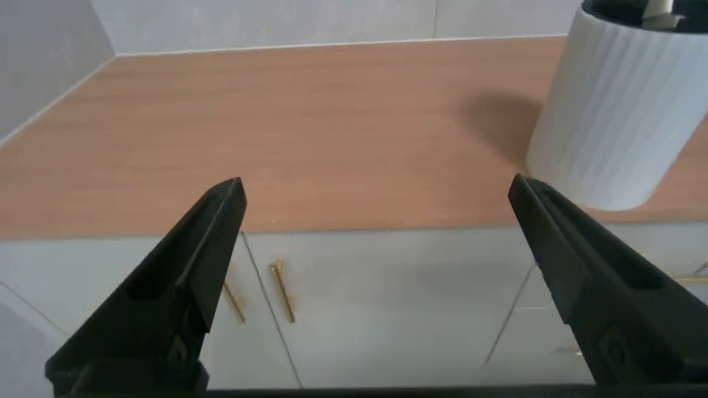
Query: Estimate the distance from the camera to the cabinet fronts at pixel (386,299). Answer in inches. Answer in JSON.
Result: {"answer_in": 21.0}
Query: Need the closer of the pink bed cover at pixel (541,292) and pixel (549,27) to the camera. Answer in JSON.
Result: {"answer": null}
